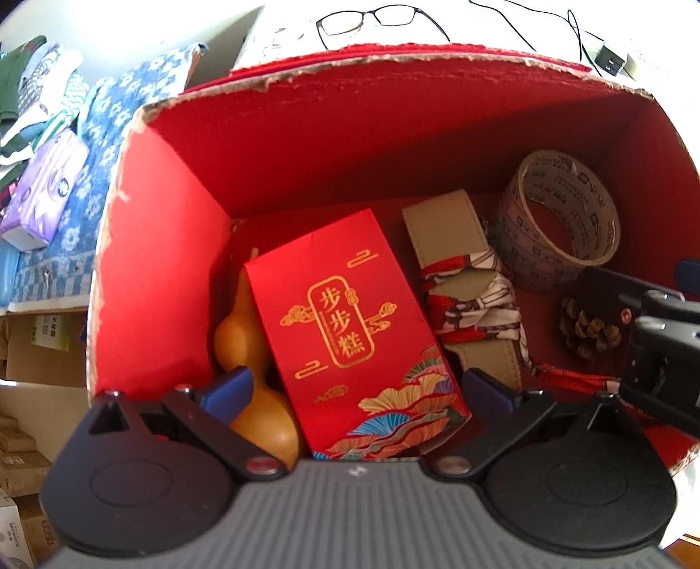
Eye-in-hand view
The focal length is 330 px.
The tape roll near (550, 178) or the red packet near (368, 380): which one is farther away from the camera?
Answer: The farther one is the tape roll.
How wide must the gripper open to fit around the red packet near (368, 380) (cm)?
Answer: Just about 8.0 cm.
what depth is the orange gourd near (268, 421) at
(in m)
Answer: 0.150 m, roughly.
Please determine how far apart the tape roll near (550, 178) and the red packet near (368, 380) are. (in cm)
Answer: My estimate is 18.8 cm.
